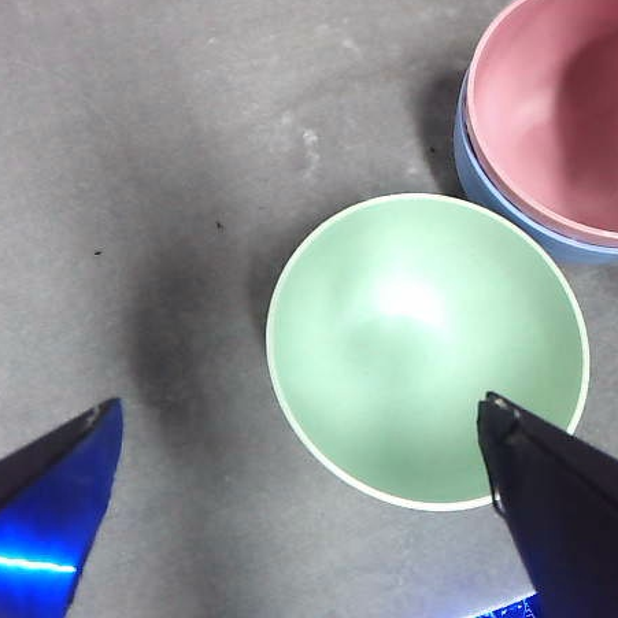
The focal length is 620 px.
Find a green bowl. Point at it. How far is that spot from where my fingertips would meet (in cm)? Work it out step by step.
Where the fingertips would meet: at (301, 415), depth ≈ 13.3 cm
Green bowl: at (428, 348), depth ≈ 36.1 cm
Ahead = object depth - fingertip depth = 36.1 - 13.3 = 22.8 cm
Right of the fingertips ≈ 7.3 cm
Down from the fingertips ≈ 0.7 cm
Total distance = √(ahead² + right² + down²) = √(22.8² + 7.3² + 0.7²) = 24.0 cm
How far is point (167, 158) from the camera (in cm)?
40.6
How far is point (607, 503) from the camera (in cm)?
8.6
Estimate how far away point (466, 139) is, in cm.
32.6
